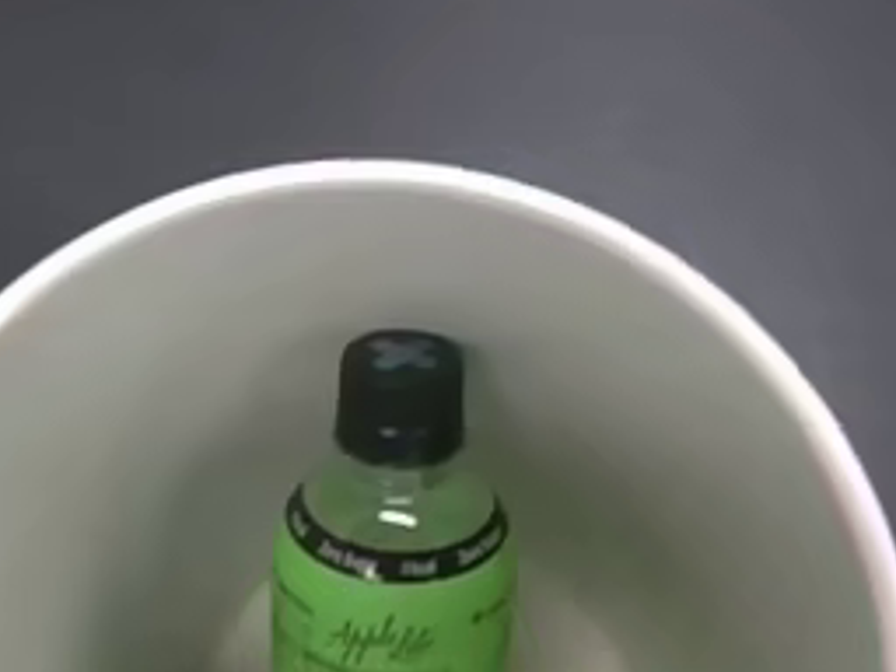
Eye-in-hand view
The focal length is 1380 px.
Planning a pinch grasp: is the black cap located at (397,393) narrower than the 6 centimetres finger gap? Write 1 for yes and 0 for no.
1

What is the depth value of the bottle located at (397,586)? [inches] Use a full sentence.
The bottle located at (397,586) is at a depth of 12.8 inches.

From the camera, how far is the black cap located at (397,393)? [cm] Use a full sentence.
In camera coordinates, the black cap located at (397,393) has a depth of 32.0 centimetres.

